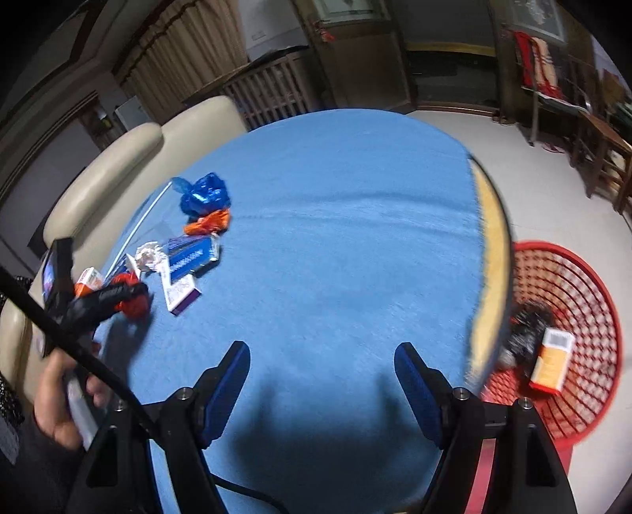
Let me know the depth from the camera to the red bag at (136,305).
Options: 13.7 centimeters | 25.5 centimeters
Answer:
25.5 centimeters
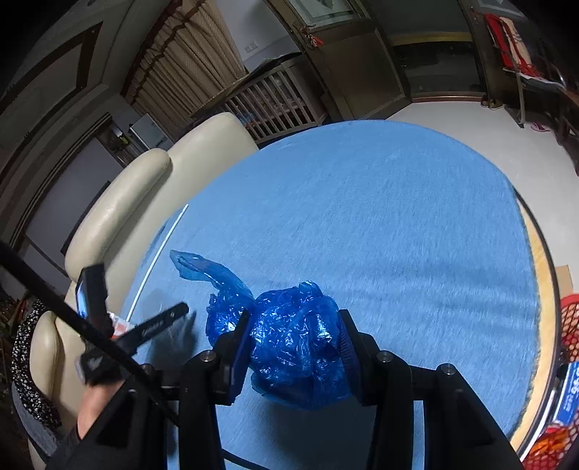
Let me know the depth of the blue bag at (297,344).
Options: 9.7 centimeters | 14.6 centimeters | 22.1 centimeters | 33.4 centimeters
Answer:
9.7 centimeters
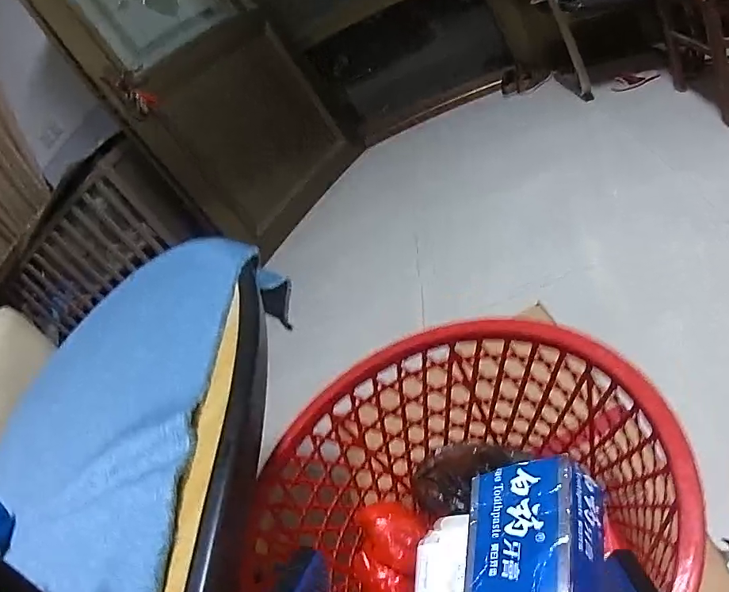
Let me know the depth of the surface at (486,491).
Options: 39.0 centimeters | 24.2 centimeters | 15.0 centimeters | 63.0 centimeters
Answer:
24.2 centimeters
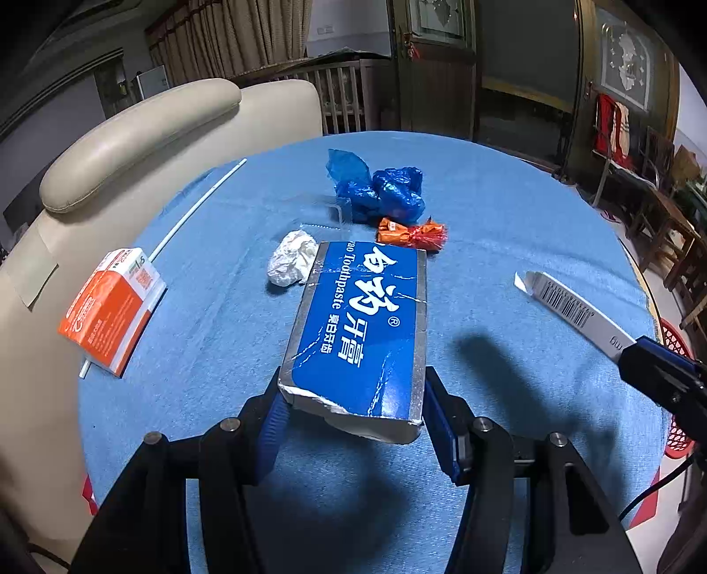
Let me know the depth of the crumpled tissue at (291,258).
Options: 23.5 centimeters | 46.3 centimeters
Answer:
23.5 centimeters
